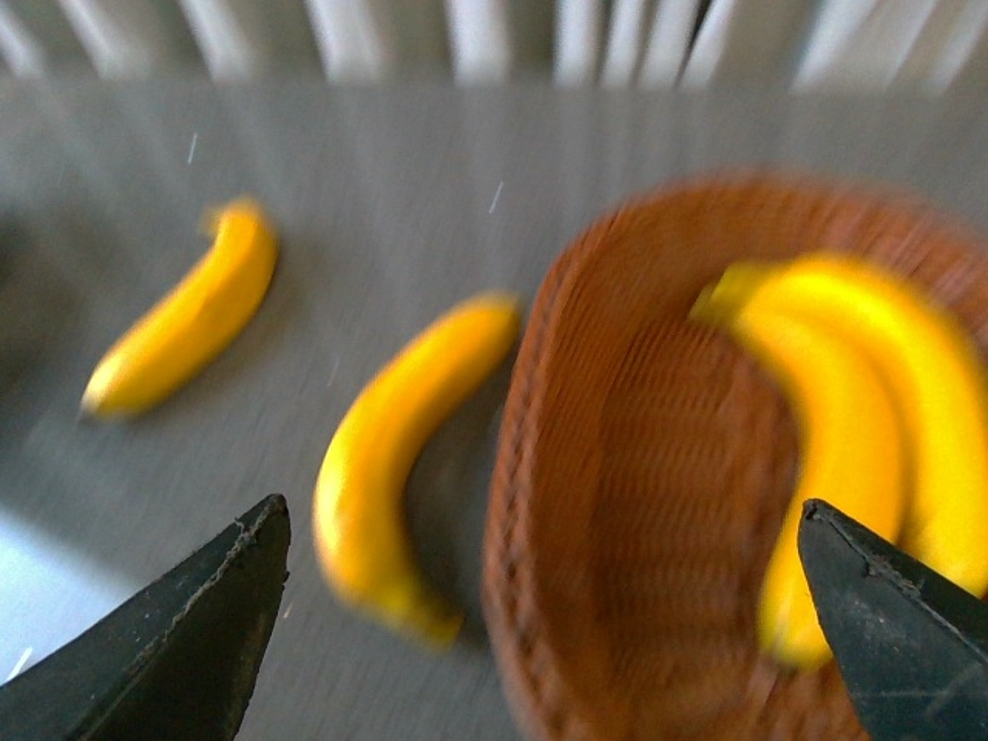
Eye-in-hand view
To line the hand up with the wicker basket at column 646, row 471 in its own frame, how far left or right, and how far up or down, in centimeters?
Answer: Right 6.5 centimeters / down 12.0 centimeters.
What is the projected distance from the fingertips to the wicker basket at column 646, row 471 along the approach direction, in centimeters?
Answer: 16.1 centimeters.
